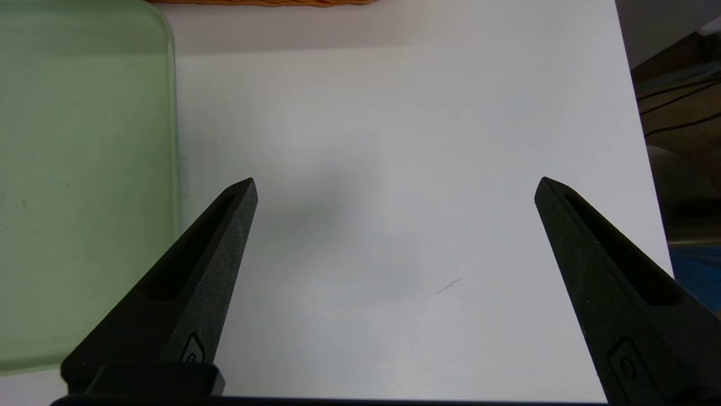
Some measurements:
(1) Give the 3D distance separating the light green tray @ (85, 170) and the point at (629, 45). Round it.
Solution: 95 cm
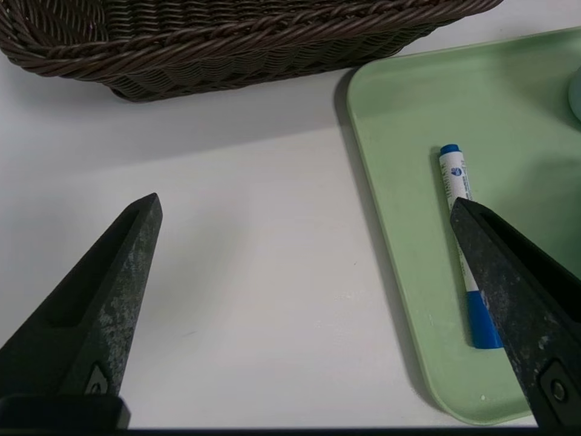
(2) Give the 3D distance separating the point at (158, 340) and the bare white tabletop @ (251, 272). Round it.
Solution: 8 cm
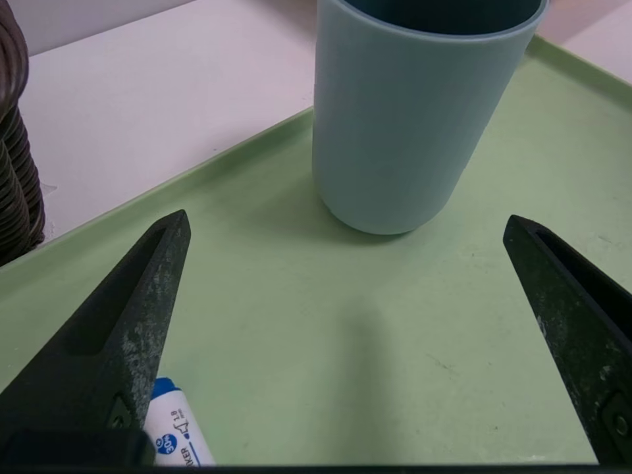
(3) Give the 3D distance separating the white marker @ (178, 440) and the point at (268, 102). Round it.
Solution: 20 cm
